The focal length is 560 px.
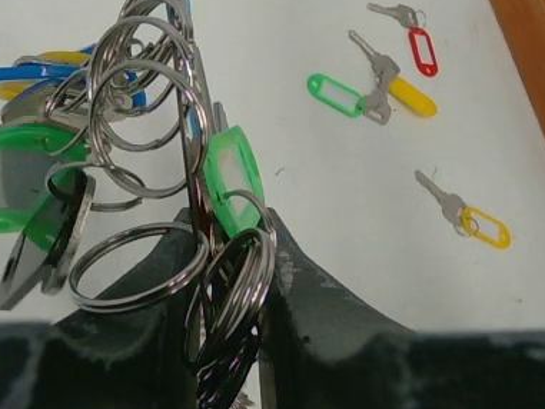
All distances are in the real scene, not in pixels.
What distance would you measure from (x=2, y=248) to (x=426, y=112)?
1.060ft

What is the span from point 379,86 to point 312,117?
0.072 metres

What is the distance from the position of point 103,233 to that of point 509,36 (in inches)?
17.24

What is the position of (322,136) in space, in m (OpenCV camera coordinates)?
(0.035, -0.049, 0.399)

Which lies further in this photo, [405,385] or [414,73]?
[414,73]

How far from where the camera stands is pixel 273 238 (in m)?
0.118

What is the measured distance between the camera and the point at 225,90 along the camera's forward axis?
374mm

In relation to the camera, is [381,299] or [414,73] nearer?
[381,299]

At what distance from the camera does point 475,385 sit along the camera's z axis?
0.033 metres

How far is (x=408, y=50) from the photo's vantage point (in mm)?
473

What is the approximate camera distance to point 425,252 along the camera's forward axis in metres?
0.406

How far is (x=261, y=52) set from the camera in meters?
0.399

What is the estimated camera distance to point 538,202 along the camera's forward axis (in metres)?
0.480

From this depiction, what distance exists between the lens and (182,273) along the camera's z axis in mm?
99

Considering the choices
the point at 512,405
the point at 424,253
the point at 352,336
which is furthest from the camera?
the point at 424,253

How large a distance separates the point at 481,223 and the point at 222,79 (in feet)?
0.744

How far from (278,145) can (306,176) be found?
2.9cm

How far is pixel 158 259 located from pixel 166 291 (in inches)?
0.65

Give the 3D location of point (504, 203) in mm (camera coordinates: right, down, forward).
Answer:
(185, -2, 460)

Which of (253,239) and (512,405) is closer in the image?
(512,405)

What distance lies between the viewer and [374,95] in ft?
1.412

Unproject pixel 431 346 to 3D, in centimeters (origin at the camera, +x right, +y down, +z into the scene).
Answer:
(0.9, 0.8, 3.5)

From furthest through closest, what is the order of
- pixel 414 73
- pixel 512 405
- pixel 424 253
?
1. pixel 414 73
2. pixel 424 253
3. pixel 512 405
